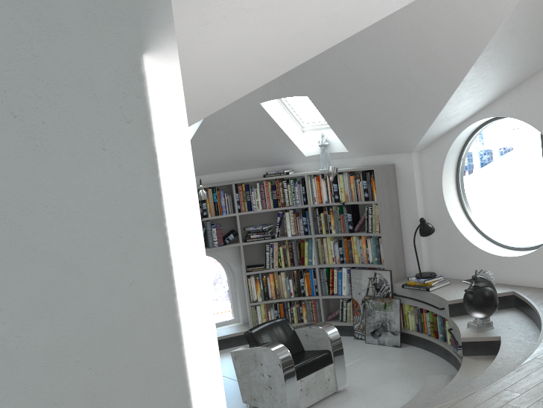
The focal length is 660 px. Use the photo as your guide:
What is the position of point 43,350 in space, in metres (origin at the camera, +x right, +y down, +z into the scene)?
(-0.79, 0.51, 2.32)

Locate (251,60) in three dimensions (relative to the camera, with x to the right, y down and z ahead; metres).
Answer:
(-0.11, -0.83, 3.80)

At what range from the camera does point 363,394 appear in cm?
628

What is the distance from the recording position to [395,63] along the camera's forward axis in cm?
575

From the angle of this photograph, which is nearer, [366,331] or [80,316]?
[80,316]

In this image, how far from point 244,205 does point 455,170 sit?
2.60 metres

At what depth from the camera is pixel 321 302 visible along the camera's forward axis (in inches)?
323

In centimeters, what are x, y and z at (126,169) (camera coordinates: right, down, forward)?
(-55, -13, 251)

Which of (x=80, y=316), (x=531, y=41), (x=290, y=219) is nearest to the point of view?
(x=80, y=316)

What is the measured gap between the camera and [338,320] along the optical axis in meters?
8.25

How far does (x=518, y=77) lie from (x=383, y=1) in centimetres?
300

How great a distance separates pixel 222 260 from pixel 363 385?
285 cm

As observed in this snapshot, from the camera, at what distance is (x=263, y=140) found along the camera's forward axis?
7924 mm

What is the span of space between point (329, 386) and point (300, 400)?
399 millimetres

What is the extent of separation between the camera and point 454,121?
22.5ft

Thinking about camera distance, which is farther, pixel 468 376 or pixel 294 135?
pixel 294 135

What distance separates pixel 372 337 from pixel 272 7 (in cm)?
520

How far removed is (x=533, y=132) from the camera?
35.3m

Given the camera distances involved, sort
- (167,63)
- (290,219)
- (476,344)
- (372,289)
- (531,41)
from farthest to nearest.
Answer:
(290,219) > (372,289) > (476,344) > (531,41) > (167,63)

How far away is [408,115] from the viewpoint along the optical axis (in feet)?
21.7

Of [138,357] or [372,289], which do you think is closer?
[138,357]

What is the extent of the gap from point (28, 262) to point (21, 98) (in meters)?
0.56

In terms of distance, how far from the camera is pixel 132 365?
2.53 metres
